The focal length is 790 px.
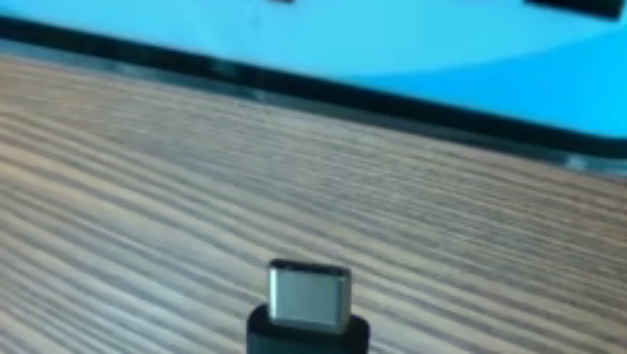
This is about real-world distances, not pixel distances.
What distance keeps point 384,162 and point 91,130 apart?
0.115 m

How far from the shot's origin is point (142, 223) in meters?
0.279

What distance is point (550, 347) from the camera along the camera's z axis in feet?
0.693

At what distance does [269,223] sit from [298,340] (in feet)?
0.568

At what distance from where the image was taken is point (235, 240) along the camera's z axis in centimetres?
25.9

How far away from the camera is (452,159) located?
217mm

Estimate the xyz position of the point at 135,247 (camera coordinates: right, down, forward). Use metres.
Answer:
(-0.064, 0.026, 0.282)

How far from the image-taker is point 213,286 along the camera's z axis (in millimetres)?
268

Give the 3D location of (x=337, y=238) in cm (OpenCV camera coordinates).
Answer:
(0.7, 1.9, 24.0)

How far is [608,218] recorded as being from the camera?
199 millimetres

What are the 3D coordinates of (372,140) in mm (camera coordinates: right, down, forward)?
(17, -10, 229)

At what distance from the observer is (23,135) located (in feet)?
0.992

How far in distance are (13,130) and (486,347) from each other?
19.6 cm

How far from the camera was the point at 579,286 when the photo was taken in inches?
8.06

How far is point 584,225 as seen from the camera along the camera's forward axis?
20.2 cm
